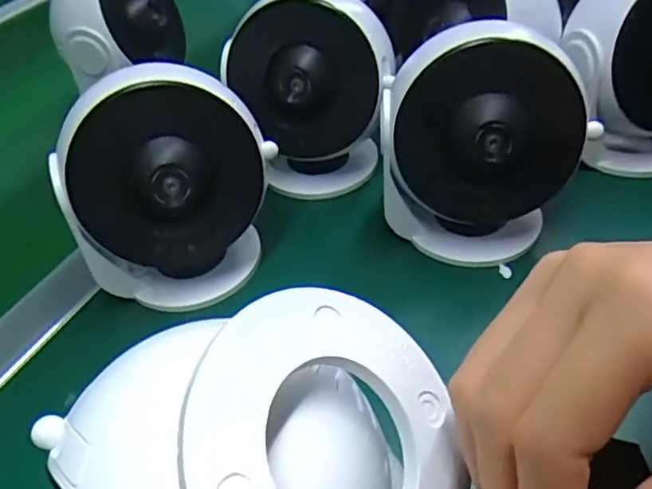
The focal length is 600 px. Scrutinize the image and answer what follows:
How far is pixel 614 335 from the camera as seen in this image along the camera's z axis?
0.124 meters

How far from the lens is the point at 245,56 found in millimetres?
377

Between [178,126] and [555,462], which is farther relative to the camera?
[178,126]

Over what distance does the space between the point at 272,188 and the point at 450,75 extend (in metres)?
0.158

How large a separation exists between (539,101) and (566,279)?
0.587ft

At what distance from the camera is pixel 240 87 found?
1.254ft

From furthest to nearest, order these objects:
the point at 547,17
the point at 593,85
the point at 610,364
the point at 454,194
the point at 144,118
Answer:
the point at 547,17
the point at 593,85
the point at 454,194
the point at 144,118
the point at 610,364

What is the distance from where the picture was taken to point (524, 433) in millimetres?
131

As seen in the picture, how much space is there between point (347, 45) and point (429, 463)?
26.2cm

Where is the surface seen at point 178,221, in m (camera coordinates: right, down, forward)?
(-0.078, -0.012, 0.314)

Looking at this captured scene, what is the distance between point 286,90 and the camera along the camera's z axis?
364 mm

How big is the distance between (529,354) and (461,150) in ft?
0.593

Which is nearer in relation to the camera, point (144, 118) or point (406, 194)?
point (144, 118)

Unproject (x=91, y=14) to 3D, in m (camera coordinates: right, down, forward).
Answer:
(-0.173, -0.170, 0.442)

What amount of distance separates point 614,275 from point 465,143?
183mm

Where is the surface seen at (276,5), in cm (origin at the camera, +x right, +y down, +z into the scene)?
(-3.0, -14.2, 35.7)

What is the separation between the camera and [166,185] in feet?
0.968

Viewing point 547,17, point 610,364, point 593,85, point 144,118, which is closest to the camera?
point 610,364

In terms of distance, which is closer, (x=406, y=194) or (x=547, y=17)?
(x=406, y=194)

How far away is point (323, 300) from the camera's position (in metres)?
0.169

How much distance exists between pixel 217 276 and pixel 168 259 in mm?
40

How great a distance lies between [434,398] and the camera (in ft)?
0.577

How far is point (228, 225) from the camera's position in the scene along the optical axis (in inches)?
12.62
